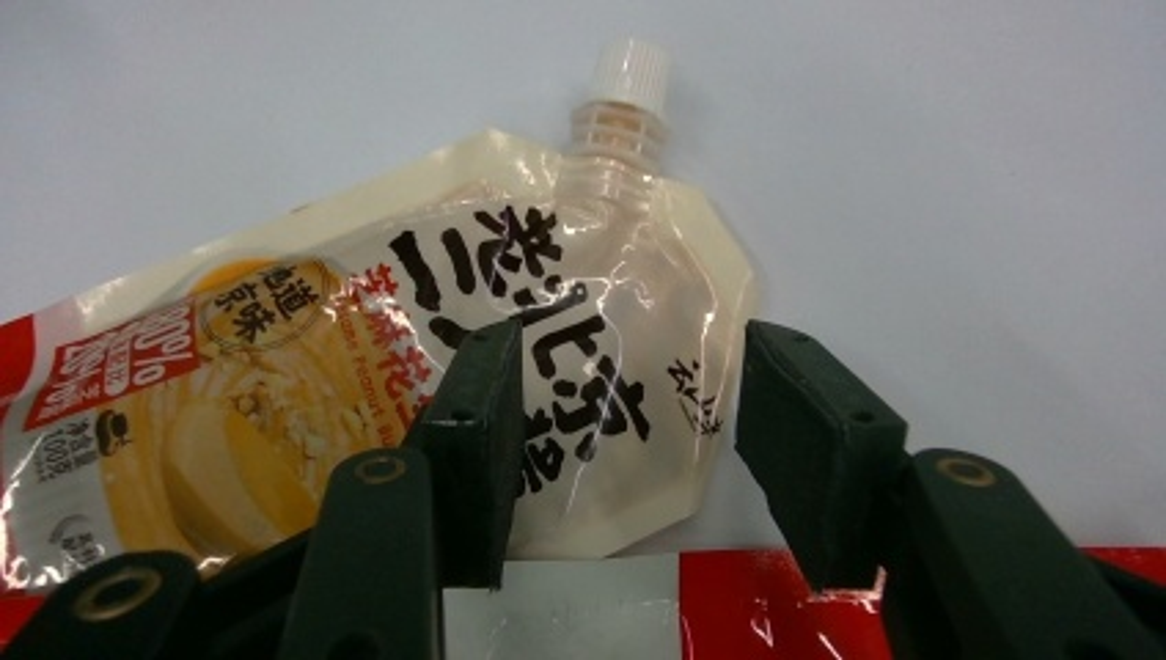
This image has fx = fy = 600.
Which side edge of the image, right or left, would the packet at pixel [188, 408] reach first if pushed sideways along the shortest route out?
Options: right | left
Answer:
left
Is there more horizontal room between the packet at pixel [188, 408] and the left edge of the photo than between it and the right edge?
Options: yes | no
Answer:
no
